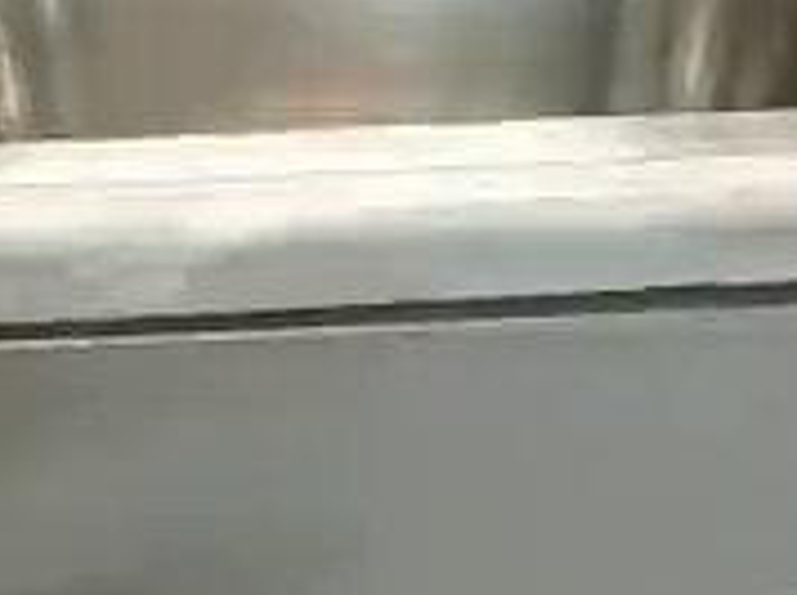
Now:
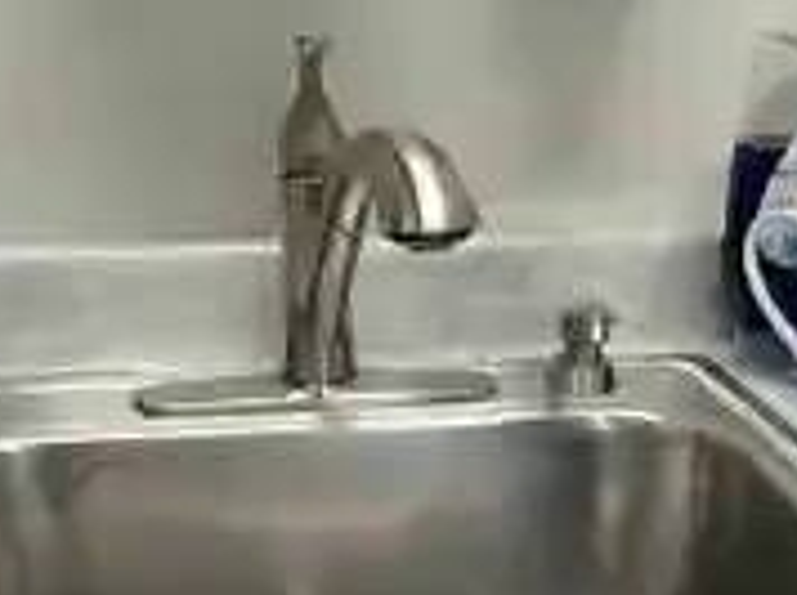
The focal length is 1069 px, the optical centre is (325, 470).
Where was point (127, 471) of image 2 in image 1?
out of view
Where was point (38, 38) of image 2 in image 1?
out of view
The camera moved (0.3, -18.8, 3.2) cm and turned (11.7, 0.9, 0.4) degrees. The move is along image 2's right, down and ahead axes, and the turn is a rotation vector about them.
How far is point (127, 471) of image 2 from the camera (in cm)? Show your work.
In image 1: out of view, so can't triangulate
Depth ≈ 72.3 cm
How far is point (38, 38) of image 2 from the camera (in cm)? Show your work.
In image 1: out of view, so can't triangulate
Depth ≈ 74.8 cm
